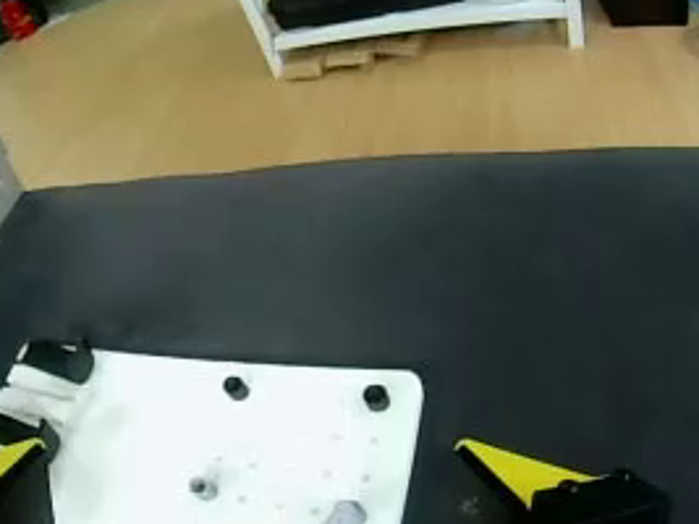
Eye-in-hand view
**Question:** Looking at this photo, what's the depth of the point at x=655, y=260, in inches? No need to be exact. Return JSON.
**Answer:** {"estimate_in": 11}

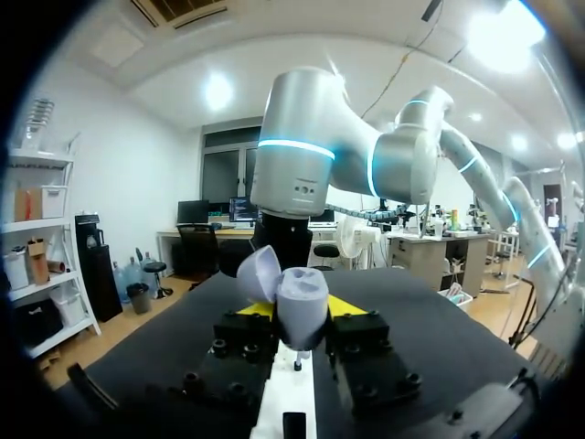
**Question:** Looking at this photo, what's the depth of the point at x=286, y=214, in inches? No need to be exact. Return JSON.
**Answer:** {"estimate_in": 8}

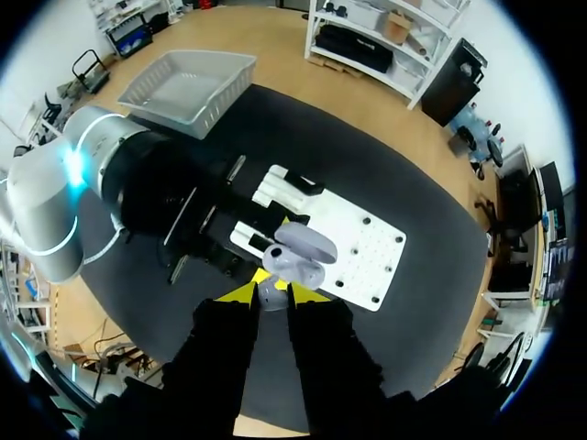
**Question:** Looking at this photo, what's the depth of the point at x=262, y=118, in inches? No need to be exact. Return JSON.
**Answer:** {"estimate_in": 15}

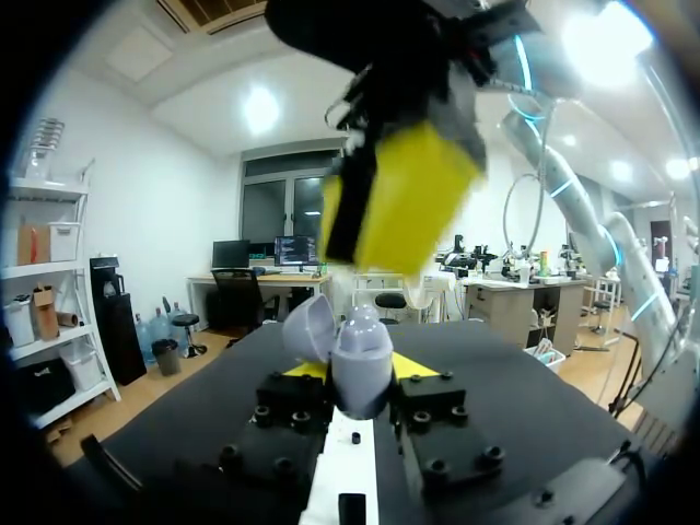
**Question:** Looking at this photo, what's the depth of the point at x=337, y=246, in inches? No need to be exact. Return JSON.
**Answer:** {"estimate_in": 4}

